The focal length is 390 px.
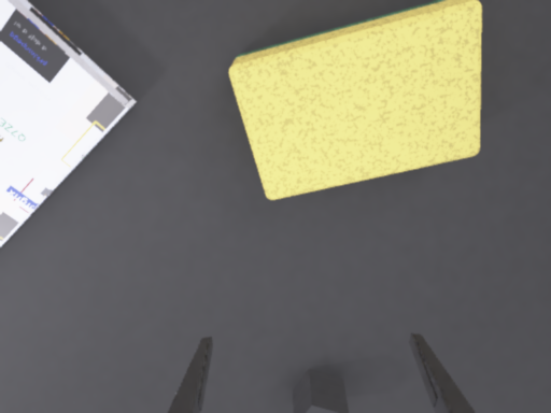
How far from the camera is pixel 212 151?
0.198 metres

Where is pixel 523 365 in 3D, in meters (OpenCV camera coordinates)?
(0.180, 0.115, 0.281)

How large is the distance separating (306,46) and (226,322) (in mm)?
184

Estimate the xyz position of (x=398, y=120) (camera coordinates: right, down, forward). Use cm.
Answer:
(5.1, -3.6, 16.1)

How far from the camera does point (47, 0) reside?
163 mm

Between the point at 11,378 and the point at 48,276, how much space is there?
0.379ft

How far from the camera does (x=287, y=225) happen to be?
0.723 feet

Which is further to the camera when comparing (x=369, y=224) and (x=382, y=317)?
(x=382, y=317)

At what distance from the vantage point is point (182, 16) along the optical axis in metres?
0.166

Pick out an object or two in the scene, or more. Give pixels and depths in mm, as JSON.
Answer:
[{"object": "sponge", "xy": [364, 98], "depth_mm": 157}]

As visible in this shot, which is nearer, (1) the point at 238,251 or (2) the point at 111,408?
(1) the point at 238,251

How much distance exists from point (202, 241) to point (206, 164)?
50 millimetres

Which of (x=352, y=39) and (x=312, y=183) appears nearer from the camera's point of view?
(x=352, y=39)

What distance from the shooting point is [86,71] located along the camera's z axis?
16.6 centimetres

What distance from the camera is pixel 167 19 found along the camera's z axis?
16.7cm

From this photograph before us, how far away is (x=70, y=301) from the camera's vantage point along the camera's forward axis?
25.2 centimetres

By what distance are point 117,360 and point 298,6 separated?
26.0 centimetres

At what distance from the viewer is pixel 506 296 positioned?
247 millimetres
